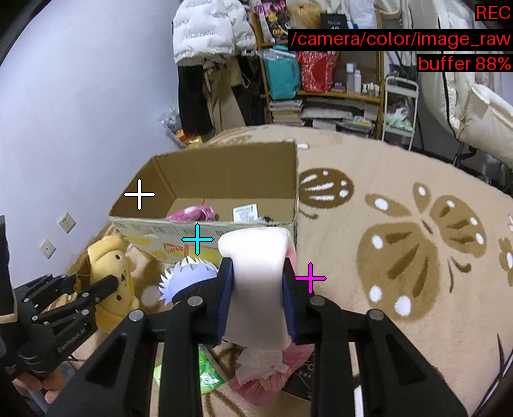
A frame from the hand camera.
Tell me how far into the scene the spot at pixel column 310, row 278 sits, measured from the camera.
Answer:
The spot at pixel column 310, row 278 sits about 23.6 centimeters away.
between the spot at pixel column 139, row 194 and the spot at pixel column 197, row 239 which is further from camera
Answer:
The farther one is the spot at pixel column 139, row 194.
